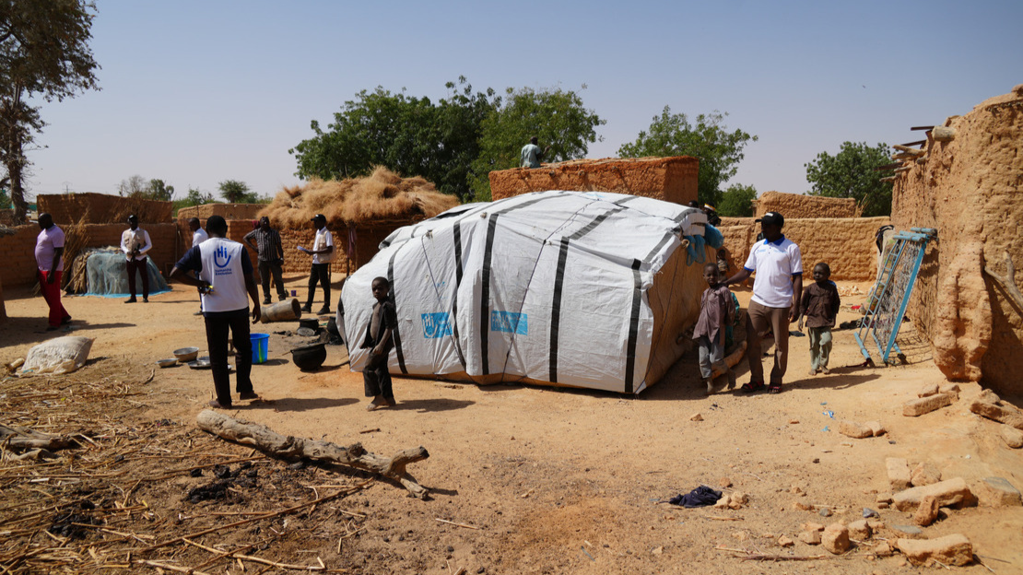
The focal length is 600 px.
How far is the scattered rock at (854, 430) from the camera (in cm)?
419.5
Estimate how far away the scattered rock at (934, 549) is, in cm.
268.9
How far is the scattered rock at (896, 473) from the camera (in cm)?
342.6
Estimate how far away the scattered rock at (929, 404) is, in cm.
426.2
